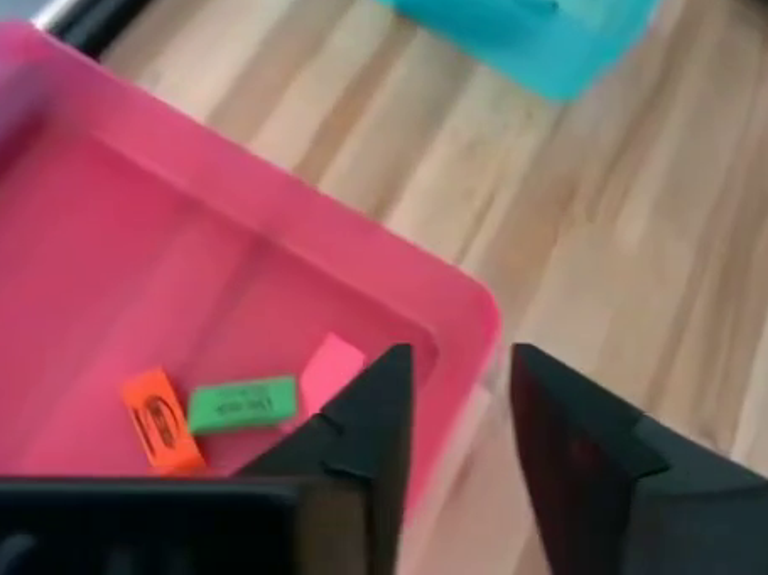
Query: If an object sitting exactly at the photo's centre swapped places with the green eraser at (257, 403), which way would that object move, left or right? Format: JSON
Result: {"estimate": "left"}
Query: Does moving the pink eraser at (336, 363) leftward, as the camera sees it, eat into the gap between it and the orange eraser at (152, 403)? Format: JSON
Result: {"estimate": "yes"}
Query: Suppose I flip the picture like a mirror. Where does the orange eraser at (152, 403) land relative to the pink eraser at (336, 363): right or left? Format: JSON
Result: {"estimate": "right"}
